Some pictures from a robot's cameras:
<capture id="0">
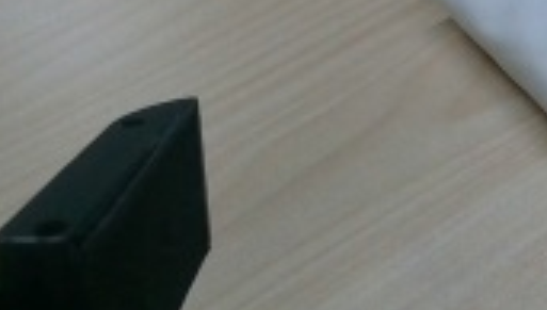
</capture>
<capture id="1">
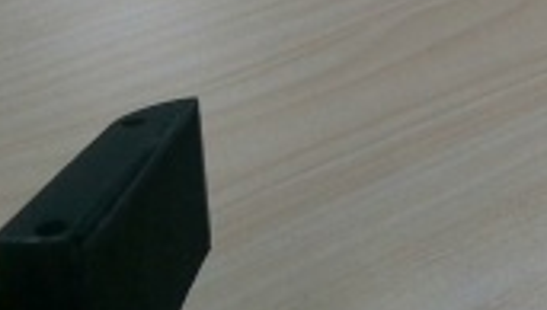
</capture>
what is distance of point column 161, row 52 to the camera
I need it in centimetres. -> 24.7 centimeters
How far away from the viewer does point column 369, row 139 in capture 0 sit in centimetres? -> 23.6 centimeters
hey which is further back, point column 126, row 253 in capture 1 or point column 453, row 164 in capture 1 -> Point column 453, row 164 in capture 1
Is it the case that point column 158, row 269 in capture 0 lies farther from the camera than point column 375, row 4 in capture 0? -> Nope
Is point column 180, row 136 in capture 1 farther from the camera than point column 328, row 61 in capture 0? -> Nope
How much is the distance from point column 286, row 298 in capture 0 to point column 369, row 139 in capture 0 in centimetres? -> 6.1 centimeters
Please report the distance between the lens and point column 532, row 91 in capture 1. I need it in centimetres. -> 21.5 centimeters
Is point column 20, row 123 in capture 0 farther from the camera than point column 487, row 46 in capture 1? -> Yep
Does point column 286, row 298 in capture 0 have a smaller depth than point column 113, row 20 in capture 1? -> Yep
